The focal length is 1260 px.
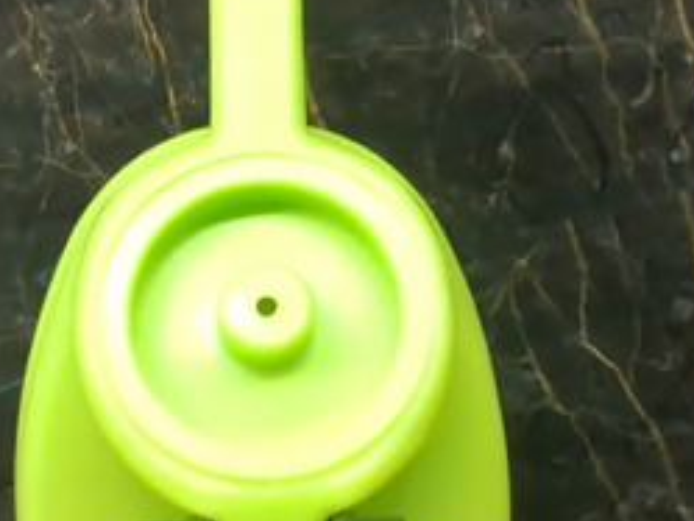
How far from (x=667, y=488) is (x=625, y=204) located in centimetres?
10.0

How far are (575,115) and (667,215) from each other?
48mm

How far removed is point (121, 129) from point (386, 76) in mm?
94

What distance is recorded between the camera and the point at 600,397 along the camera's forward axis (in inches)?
17.63

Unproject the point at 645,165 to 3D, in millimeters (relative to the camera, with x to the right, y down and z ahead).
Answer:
(104, -33, 446)

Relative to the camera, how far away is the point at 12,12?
424 millimetres

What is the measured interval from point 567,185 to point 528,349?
0.059m

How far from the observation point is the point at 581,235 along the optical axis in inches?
17.51

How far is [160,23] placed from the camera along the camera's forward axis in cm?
42.9

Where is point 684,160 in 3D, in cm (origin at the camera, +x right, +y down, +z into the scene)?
(11.8, -3.5, 44.7)

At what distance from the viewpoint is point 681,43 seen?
44.5 cm

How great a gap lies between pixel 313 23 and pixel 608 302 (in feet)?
0.466

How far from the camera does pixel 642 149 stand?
446 mm

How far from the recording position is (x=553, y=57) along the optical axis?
44.2 centimetres

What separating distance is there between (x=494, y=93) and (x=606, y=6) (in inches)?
1.96

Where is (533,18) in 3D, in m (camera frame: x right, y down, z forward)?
(0.065, -0.085, 0.440)

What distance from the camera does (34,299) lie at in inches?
16.88

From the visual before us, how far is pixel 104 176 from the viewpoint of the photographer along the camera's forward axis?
16.89 inches
